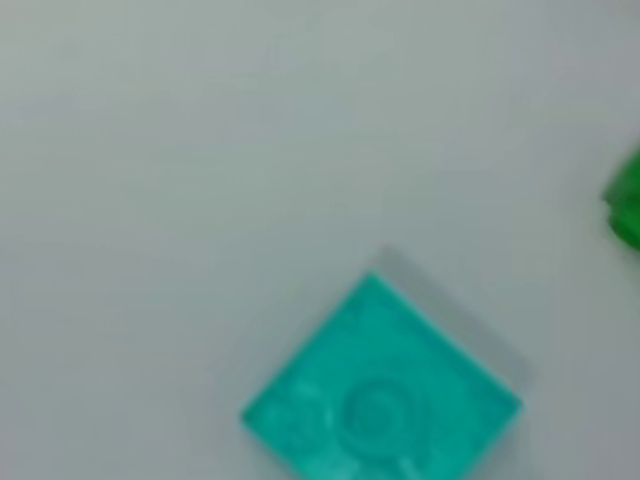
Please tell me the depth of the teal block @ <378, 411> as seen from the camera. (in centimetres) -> 23 centimetres
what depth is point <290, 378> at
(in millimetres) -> 228 millimetres
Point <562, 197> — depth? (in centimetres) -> 24 centimetres
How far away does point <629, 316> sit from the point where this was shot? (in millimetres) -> 240 millimetres
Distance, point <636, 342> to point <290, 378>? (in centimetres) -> 6 centimetres
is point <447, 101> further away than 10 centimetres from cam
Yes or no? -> Yes
